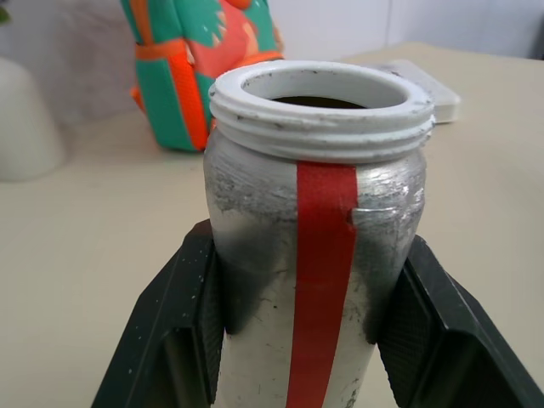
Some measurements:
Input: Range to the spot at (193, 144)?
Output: 333 mm.
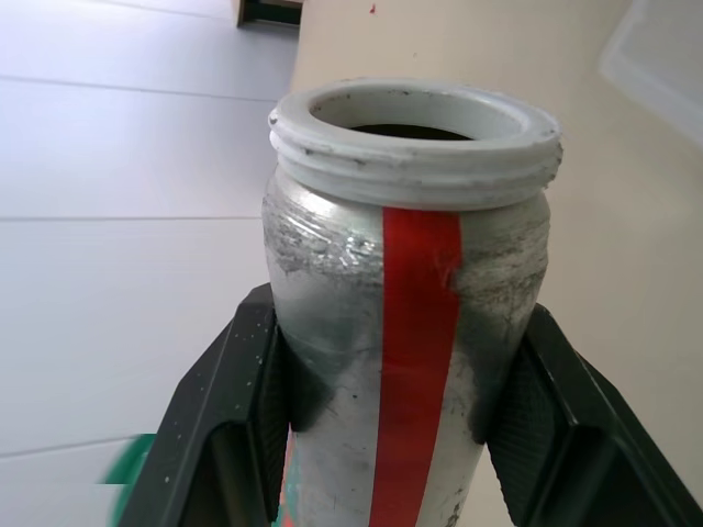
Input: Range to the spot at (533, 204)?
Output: 61 mm.
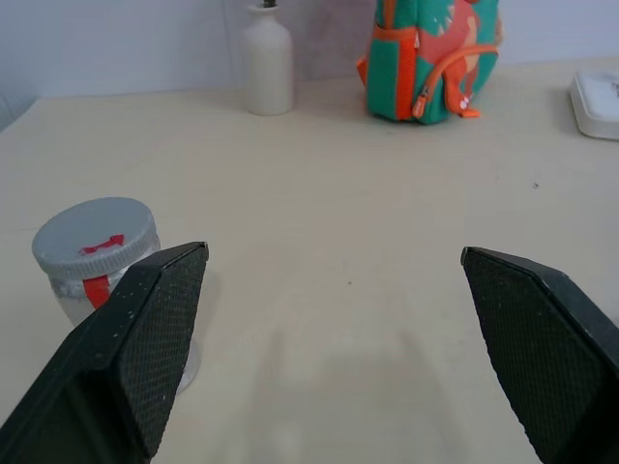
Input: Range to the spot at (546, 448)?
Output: 69 mm.
